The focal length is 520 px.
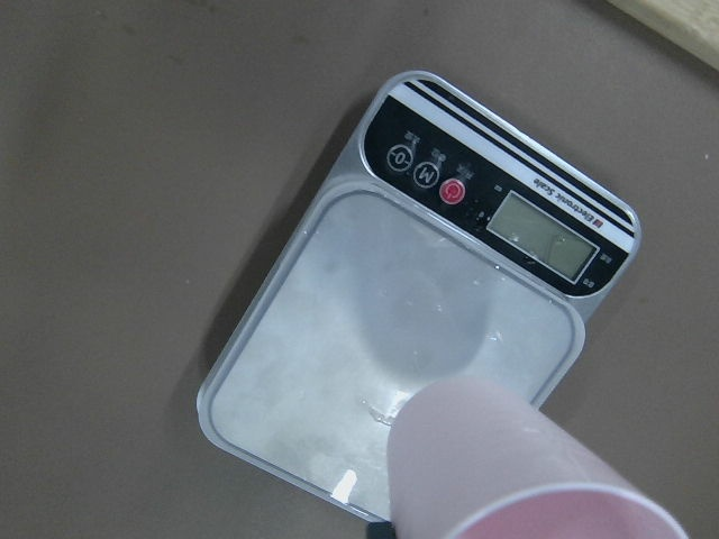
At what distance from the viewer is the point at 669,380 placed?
0.30 m

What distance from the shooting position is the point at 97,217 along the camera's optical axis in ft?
0.84

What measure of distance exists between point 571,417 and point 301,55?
24.3cm

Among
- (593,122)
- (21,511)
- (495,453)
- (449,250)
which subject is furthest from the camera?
(21,511)

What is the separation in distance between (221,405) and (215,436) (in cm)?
1.6

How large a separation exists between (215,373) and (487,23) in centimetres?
20.6

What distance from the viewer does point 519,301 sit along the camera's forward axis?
0.785ft

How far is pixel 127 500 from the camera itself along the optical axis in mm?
298

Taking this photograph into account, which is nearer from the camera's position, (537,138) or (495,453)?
(495,453)

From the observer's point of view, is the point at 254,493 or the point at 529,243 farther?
the point at 254,493

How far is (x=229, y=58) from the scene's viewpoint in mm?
242

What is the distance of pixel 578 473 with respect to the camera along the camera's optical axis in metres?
0.15

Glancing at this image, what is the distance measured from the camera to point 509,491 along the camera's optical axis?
12.7 centimetres

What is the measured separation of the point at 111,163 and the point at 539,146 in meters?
0.20

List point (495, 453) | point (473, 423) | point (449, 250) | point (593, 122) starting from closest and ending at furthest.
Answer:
point (495, 453), point (473, 423), point (449, 250), point (593, 122)

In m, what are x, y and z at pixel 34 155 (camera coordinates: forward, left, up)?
(0.249, 0.155, 0.056)

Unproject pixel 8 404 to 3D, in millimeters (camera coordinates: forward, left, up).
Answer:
(280, 189, -71)

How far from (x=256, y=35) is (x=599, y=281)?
201 millimetres

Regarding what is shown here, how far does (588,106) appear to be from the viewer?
0.26m

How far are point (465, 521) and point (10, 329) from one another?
0.835 feet

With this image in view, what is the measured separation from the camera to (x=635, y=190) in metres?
0.27

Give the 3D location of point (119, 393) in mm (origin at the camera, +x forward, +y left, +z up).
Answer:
(281, 130, -65)

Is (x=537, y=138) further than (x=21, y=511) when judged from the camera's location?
No
